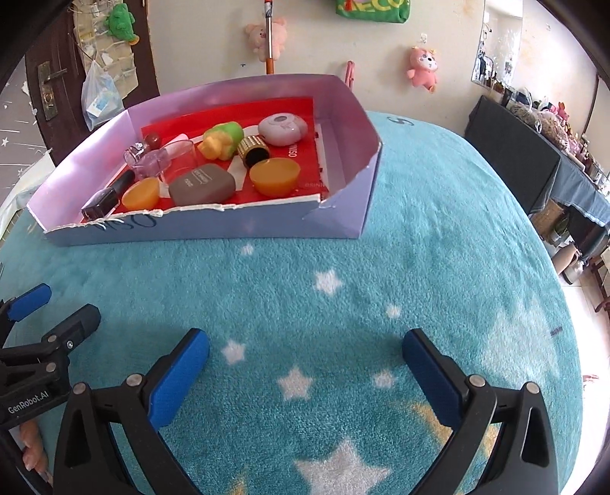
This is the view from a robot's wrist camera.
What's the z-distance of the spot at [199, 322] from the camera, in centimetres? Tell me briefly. Relative to the camera, the spot at [199, 322] sits at a depth of 11.4 centimetres.
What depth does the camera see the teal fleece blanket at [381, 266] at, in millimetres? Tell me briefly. In this image, the depth of the teal fleece blanket at [381, 266] is roughly 136 millimetres.
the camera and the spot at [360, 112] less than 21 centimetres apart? yes
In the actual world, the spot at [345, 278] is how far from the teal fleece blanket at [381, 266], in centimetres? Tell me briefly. The spot at [345, 278] and the teal fleece blanket at [381, 266] are 2.4 centimetres apart.
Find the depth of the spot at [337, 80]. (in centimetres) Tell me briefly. The distance from the camera to the spot at [337, 80] is 20.7 centimetres.
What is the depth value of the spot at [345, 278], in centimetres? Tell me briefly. Measured from the camera, the spot at [345, 278] is 13.1 centimetres away.
